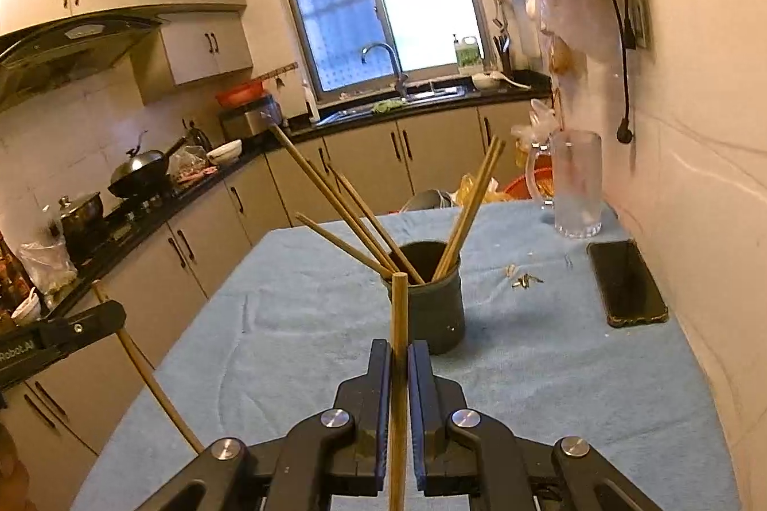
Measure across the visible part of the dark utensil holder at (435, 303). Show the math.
Physical span ≈ 12.2 cm
Edge pixels: (429, 241), (439, 354)
Span in pixels = √((439 - 429)² + (354 - 241)²) = 113 px
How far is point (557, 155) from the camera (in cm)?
45.2
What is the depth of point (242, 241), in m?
1.518
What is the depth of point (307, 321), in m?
0.469
